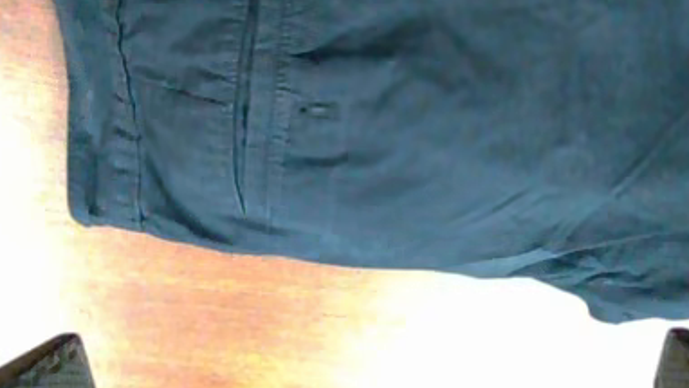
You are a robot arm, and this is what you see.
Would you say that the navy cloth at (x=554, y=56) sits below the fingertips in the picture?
Nope.
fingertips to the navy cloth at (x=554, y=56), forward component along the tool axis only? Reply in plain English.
Looking down the gripper's axis, the fingertips are behind the navy cloth by 22.5 cm.
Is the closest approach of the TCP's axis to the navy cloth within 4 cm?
nope
